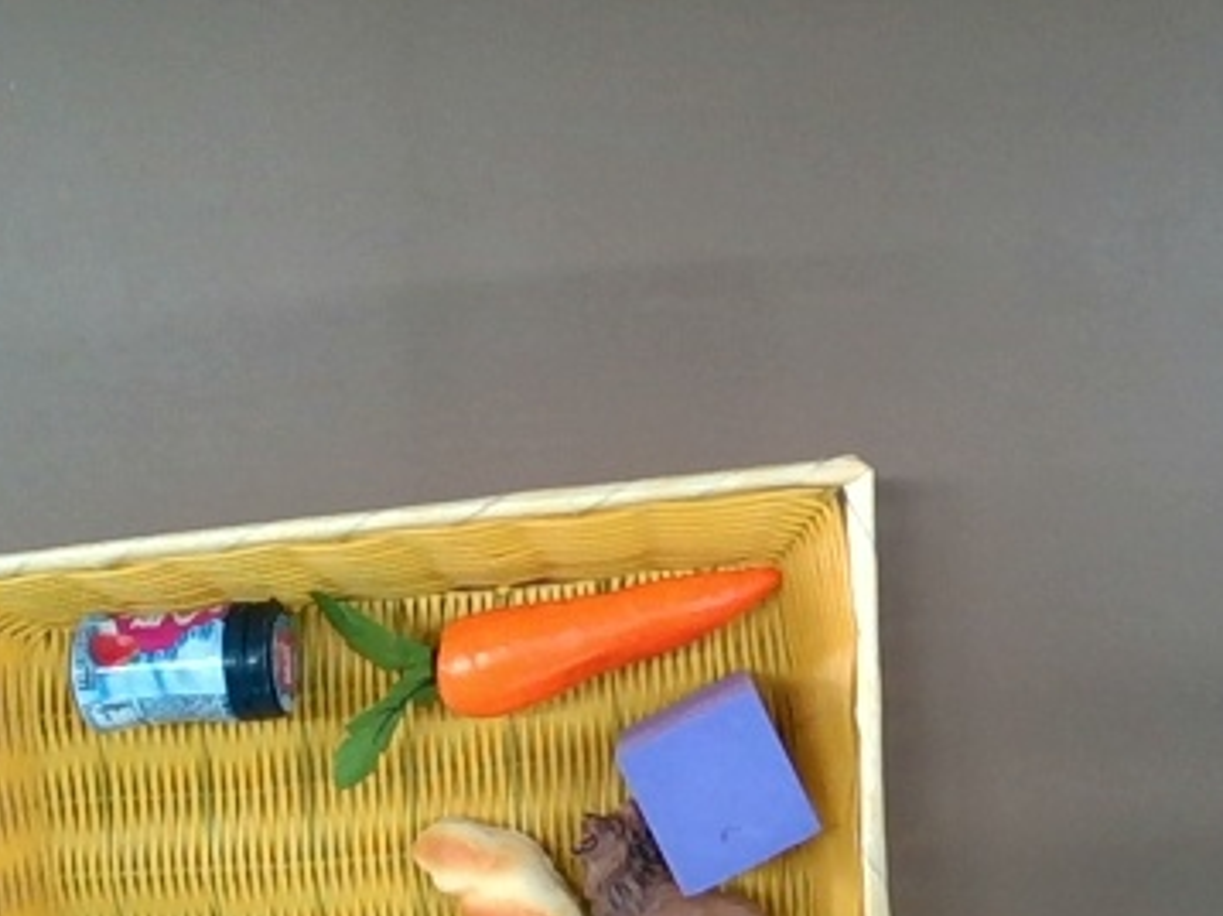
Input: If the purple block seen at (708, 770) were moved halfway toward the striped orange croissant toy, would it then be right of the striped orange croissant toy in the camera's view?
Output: yes
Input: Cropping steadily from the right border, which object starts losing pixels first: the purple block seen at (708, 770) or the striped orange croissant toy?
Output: the purple block
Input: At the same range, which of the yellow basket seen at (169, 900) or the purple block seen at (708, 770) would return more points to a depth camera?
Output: the yellow basket
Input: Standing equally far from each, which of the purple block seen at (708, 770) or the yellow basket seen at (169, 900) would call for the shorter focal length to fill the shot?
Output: the yellow basket
